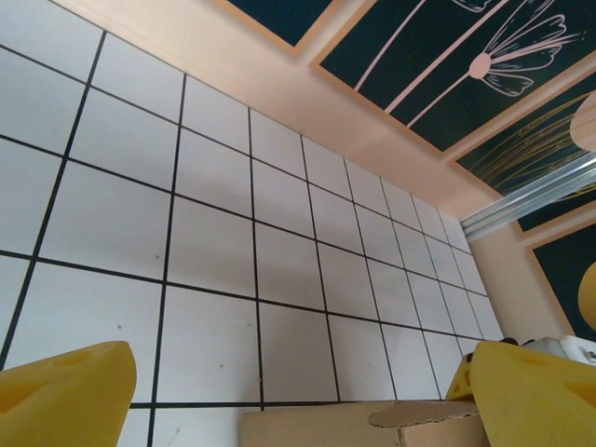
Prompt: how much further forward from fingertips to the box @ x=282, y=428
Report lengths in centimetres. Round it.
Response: 11 cm

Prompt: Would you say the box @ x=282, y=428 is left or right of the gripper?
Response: left

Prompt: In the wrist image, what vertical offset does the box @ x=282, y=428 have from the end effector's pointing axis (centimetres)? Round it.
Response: 19 cm down

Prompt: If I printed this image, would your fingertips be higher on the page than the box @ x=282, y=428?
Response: yes

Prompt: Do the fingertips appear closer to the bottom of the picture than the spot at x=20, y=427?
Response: no

